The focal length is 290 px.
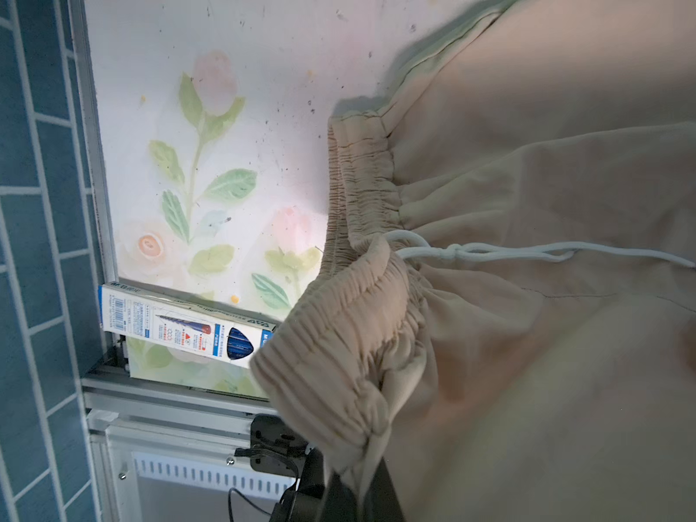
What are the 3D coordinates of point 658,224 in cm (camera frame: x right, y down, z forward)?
(23.2, -2.6, 21.4)

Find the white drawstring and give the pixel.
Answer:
[492, 251]

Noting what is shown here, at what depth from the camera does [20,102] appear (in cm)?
28.3

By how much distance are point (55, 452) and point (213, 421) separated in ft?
0.55

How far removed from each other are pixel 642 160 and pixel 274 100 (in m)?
0.29

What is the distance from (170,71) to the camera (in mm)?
275

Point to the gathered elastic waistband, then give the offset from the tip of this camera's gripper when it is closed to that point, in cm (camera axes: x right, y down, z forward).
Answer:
(357, 190), offset (0.5, -10.7, 13.9)

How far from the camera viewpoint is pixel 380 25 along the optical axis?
252mm

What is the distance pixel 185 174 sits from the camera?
29.2 cm

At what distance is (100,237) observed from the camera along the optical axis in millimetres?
322

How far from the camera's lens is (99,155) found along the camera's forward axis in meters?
0.30

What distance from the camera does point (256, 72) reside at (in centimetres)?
26.8

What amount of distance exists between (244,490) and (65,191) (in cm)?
37.8

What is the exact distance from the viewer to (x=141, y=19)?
0.27m

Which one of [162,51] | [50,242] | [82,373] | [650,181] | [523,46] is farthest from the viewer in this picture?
[82,373]

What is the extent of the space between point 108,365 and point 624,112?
59.1 centimetres

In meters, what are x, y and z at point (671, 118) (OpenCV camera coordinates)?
(0.257, -0.105, 0.232)

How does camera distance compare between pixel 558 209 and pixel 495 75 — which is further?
pixel 495 75

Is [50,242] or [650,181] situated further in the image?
[50,242]
